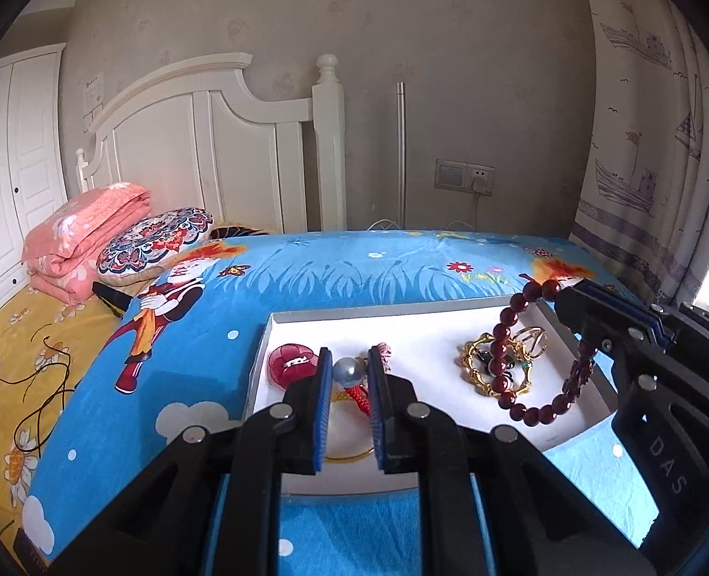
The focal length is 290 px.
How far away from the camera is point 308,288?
358 millimetres

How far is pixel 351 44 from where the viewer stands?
1.947 feet

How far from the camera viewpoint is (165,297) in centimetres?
33.3

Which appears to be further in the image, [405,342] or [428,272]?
[428,272]

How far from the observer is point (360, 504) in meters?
0.142

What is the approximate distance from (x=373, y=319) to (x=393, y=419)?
197 millimetres

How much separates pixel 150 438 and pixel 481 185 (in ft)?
2.921

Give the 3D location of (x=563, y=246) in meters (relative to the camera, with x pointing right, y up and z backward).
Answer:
(0.443, 0.087, -0.483)

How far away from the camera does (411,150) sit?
73.3cm

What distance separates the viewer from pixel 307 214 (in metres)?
0.865

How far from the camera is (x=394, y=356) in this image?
0.813 feet

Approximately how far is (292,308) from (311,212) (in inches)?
23.42

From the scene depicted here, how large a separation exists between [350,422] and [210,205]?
95.2cm

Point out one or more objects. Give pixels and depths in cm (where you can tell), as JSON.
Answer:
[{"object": "yellow sheet", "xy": [13, 352]}, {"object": "patterned cushion", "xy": [156, 240], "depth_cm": 56.3}, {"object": "blue cloth", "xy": [351, 264], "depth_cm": 41.0}, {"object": "shallow white tray", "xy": [397, 316], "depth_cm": 27.7}, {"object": "grey pearl", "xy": [348, 370], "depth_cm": 12.1}, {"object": "folded pink quilt", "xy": [82, 232]}]

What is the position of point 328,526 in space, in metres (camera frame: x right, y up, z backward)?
(-0.015, -0.146, -0.130)

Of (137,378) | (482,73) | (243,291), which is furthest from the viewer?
(482,73)

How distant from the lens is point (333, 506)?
5.59 inches

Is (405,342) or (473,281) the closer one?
(405,342)
